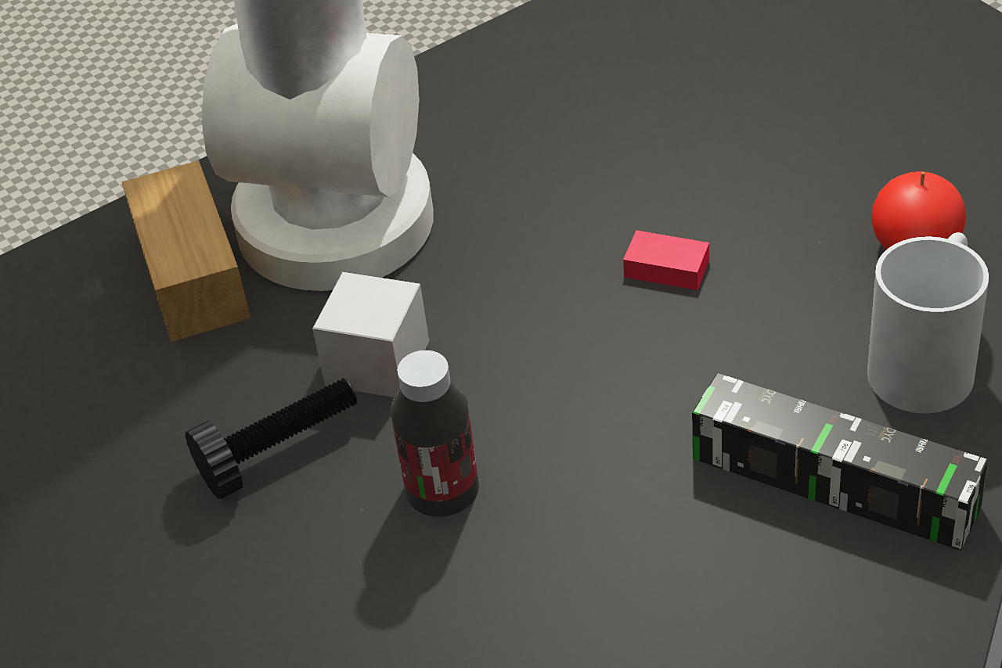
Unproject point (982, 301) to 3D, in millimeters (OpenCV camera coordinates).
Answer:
(294, -20, 1107)

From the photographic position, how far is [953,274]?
1.15m

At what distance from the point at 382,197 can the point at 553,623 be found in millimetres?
372

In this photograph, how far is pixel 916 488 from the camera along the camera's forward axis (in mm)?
1058

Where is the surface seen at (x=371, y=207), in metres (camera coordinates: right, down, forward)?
(-0.092, -0.089, 1.285)

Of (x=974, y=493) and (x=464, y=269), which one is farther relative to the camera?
(x=464, y=269)

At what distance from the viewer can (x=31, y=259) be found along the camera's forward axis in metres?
1.33

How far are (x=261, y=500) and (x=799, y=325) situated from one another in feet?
1.24

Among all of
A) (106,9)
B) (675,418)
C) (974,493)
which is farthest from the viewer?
(106,9)

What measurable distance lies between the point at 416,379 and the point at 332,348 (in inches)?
5.49

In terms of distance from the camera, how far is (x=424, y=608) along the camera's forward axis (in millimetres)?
1078

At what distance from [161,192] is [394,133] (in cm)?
18.2

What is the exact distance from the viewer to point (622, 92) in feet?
4.66

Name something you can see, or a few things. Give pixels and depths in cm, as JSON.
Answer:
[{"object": "bottle", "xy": [434, 436], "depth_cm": 107.6}, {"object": "block", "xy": [186, 251], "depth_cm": 125.1}]

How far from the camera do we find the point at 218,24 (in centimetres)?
291.9

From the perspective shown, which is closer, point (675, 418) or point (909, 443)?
point (909, 443)

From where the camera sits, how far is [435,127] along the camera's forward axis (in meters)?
1.41

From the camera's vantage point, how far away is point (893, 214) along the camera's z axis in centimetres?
122.2
